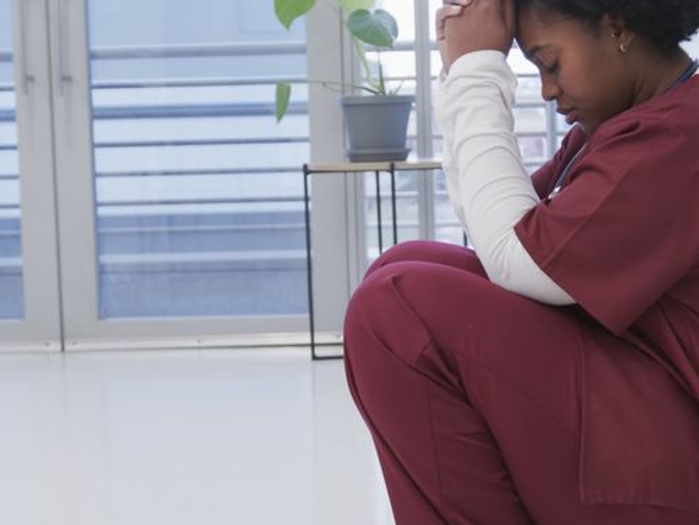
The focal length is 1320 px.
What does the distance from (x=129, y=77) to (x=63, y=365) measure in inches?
36.4

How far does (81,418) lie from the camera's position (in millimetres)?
3153

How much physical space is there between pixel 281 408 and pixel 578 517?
1.92 m

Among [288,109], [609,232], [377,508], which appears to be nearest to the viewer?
[609,232]

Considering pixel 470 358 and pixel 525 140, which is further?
pixel 525 140

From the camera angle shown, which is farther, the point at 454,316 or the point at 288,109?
the point at 288,109

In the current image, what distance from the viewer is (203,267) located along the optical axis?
4286mm

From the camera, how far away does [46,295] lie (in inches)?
168

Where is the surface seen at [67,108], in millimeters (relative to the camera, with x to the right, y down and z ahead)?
(-866, -478, 4199)

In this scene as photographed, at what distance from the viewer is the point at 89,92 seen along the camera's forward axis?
4.21 metres

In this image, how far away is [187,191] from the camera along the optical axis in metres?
4.27

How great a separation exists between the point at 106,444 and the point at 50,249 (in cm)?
151

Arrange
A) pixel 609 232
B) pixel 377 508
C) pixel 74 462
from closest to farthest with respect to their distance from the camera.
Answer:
pixel 609 232 → pixel 377 508 → pixel 74 462

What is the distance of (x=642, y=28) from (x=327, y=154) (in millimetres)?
2804

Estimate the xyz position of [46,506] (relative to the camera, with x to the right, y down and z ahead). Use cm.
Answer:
(-52, 42, 238)

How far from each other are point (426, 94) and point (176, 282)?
100 centimetres

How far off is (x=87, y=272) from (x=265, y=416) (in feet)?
4.44

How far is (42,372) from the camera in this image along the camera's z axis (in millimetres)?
3841

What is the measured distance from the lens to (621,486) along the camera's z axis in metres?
1.26

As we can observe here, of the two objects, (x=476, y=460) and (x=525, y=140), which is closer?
(x=476, y=460)

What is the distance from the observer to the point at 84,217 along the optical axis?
167 inches

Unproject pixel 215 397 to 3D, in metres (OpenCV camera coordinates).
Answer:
(-0.33, 0.34, 3.37)

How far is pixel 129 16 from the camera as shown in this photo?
4.20 metres
